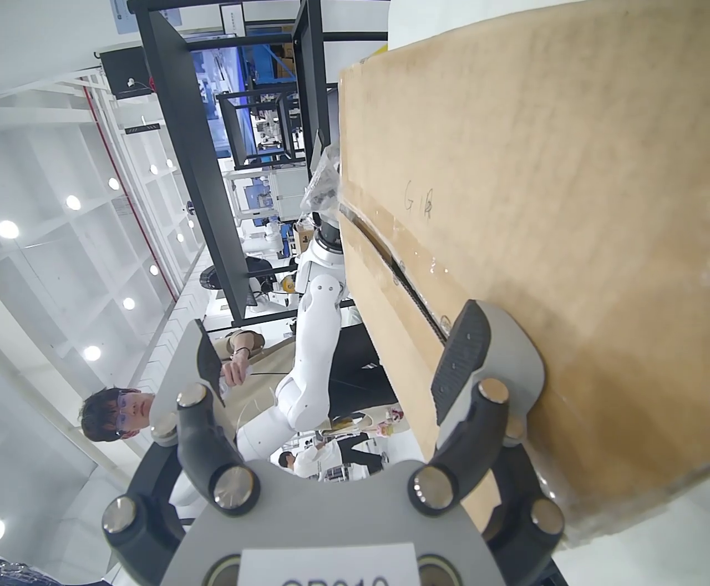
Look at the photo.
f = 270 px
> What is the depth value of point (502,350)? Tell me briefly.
The camera is separated from point (502,350) by 79 millimetres.
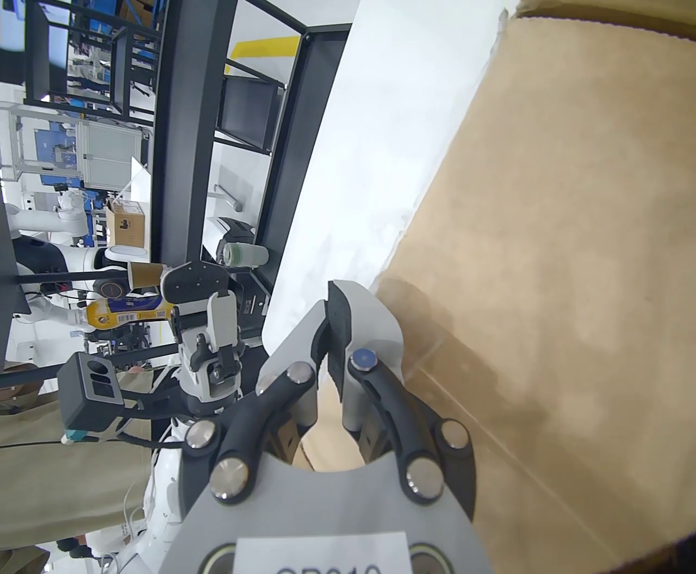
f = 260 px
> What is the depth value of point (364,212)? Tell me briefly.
The camera is separated from point (364,212) by 346 millimetres.
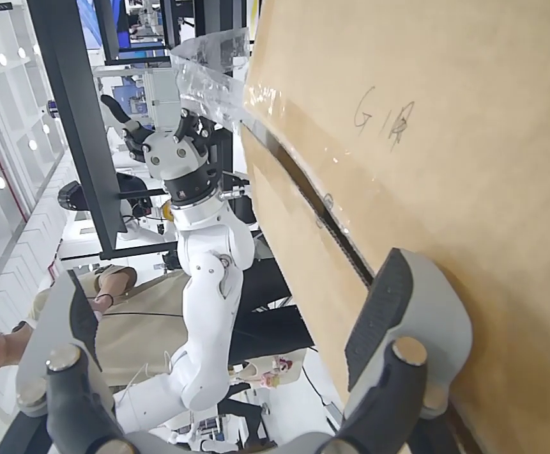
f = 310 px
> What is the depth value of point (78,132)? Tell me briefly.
The camera is separated from point (78,132) by 589 millimetres.
